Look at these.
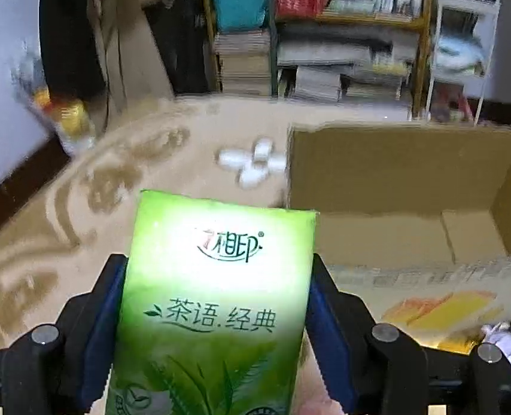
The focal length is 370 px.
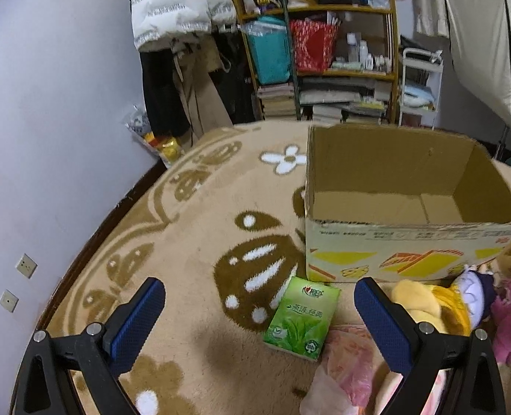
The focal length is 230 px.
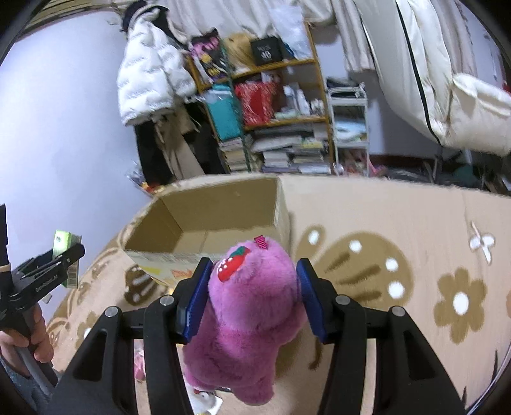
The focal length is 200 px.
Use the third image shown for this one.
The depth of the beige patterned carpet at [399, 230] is 283 mm.
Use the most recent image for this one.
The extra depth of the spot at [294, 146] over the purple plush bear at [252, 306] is 999 mm.
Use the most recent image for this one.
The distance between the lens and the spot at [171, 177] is 1226 mm.
